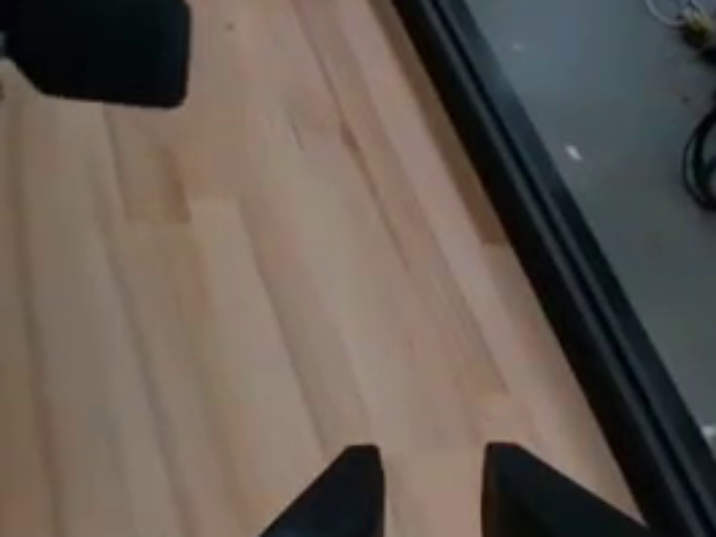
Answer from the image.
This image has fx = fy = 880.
Q1. What's the z-distance of the spot at [501, 230] from the camera?
A1. about 42.7 cm

Q2. What's the z-distance of the spot at [6, 1] from the camera?
A2. about 19.1 cm

Q3. What's the z-distance of the spot at [622, 427] from the camera?
A3. about 36.1 cm

Q4. What's the z-distance of the spot at [152, 389] from the camera?
A4. about 30.0 cm

Q5. What's the z-distance of the spot at [498, 349] from the camera?
A5. about 37.7 cm

Q6. What's the z-distance of the spot at [358, 473] from the camera?
A6. about 9.4 cm

Q7. What's the depth to the spot at [598, 20]?
A7. about 242.3 cm

Q8. Estimate the real-world distance between the spot at [501, 230] and the spot at [358, 473].
A8. about 34.2 cm

